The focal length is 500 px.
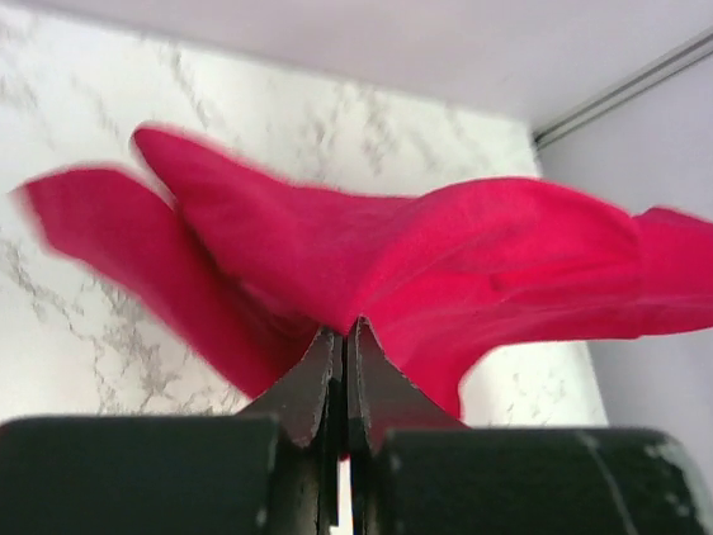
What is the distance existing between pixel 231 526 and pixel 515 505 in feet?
0.057

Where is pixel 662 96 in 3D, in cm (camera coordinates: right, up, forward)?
(47.9, 26.7, 77.4)

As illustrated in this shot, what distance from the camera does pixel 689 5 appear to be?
2.099ft

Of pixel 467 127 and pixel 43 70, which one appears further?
pixel 467 127

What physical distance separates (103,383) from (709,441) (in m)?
0.810

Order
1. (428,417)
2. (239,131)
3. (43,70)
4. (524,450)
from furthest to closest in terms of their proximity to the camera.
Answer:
(239,131) → (43,70) → (428,417) → (524,450)

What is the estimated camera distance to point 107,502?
31mm

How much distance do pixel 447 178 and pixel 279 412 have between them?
2.250ft

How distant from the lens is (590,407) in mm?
770

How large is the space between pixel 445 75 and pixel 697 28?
1.164 ft

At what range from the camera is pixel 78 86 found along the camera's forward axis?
0.471 m

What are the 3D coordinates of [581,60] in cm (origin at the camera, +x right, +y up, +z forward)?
(32.8, 30.2, 72.1)

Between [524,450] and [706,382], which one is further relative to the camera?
[706,382]

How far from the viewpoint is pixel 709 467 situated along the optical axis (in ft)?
2.384

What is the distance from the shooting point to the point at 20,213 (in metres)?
0.413

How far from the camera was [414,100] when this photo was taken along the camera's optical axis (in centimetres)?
74.1

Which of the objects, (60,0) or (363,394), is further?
(60,0)

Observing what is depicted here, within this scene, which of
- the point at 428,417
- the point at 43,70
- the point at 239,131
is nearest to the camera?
the point at 428,417

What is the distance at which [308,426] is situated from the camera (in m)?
0.073

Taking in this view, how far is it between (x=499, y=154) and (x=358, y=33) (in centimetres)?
34.5

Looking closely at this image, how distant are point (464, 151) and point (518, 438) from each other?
0.781 meters

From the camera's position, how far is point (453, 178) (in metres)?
0.740

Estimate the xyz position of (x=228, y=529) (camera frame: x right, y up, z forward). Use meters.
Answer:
(-0.008, -0.016, 0.030)
